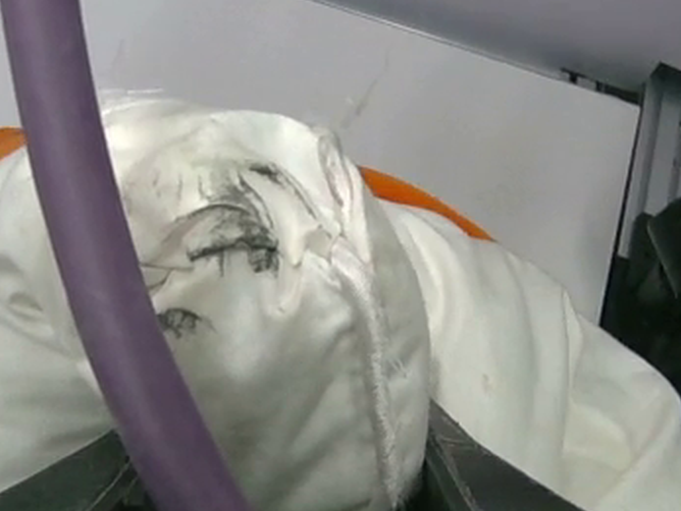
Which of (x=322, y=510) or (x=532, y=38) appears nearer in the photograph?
(x=322, y=510)

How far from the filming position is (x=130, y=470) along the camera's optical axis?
0.09 metres

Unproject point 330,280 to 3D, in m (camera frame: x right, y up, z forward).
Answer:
(-0.001, -0.003, 0.094)

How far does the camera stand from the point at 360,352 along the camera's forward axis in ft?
0.31

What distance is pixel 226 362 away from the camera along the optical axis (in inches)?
3.53

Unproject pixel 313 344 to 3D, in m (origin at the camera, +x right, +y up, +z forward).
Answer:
(-0.003, -0.011, 0.093)

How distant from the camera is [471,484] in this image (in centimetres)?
8.9

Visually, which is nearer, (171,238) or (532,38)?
(171,238)

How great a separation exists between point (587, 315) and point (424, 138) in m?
0.24

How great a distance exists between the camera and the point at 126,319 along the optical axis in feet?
0.21

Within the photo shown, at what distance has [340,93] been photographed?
805mm

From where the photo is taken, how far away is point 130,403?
6.5cm

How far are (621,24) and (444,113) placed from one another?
213 millimetres

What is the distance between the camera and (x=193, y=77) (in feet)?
2.60

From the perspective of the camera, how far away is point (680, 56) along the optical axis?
0.83 meters

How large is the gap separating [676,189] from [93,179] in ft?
2.65

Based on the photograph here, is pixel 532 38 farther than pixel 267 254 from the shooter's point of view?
Yes

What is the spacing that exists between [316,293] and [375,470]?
25 millimetres

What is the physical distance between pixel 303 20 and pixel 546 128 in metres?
0.29

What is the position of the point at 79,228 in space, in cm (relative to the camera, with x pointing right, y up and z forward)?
(-2.3, 0.2, 6.6)
